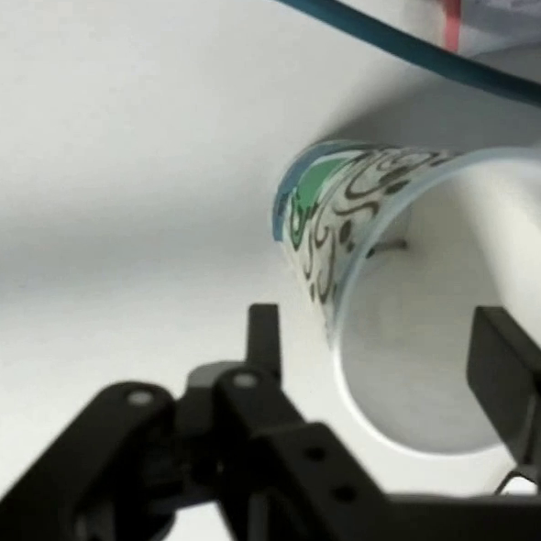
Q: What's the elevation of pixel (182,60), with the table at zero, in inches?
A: 0.0in.
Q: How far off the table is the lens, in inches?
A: 10.1in.
